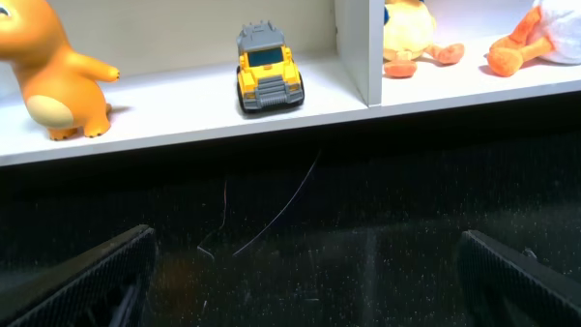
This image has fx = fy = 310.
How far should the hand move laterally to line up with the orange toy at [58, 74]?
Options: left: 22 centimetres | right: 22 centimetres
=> left: 22 centimetres
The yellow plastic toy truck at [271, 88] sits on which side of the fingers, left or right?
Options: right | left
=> left
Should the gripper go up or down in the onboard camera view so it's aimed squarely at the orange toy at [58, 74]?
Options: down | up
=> up
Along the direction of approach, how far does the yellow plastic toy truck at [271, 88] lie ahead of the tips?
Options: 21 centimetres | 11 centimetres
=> 21 centimetres
